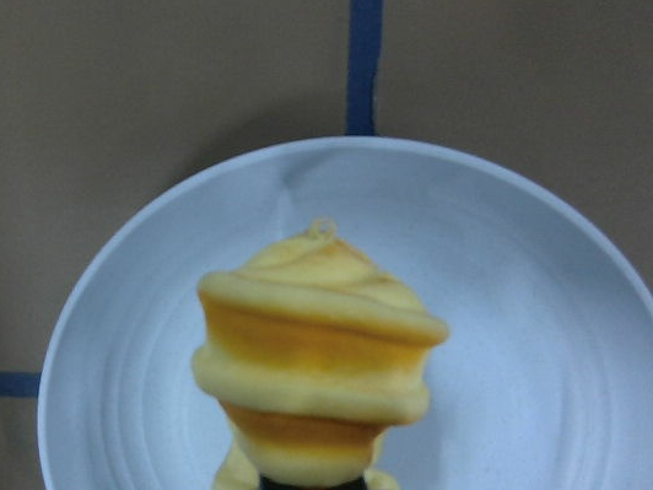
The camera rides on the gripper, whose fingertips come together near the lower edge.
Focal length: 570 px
1. Horizontally speaking, is the plate at (534,435) right of the tool tip?
yes
